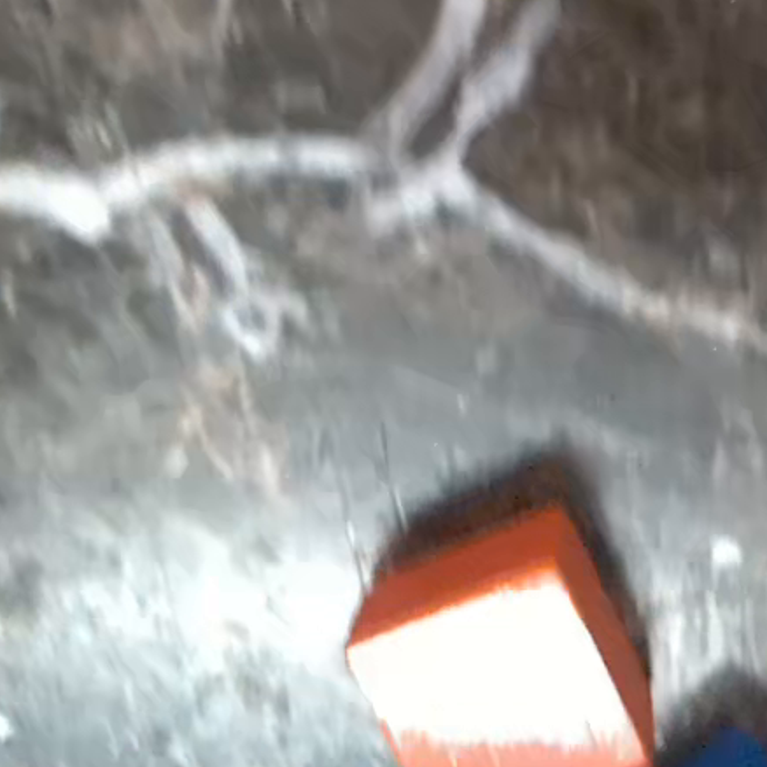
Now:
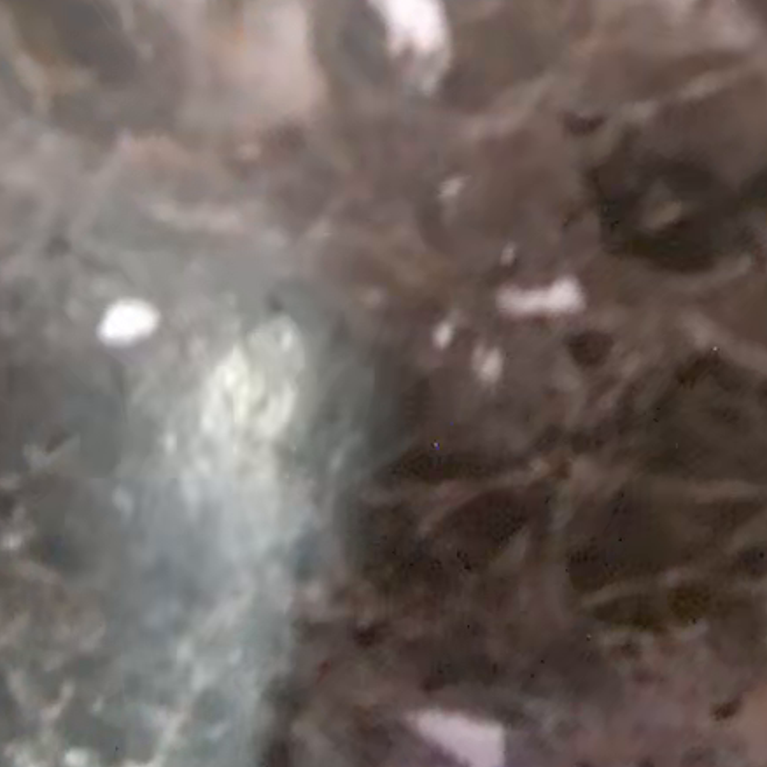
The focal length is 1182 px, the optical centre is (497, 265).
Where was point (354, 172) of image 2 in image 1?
out of view
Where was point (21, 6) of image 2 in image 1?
out of view
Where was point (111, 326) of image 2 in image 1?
out of view
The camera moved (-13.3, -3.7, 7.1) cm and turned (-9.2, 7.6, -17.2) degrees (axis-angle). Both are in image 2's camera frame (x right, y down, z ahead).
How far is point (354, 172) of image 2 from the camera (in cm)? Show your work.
In image 1: out of view, so can't triangulate
Depth by eye ≈ 7.8 cm
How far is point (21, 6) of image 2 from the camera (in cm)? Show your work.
In image 1: out of view, so can't triangulate
Depth by eye ≈ 7.6 cm
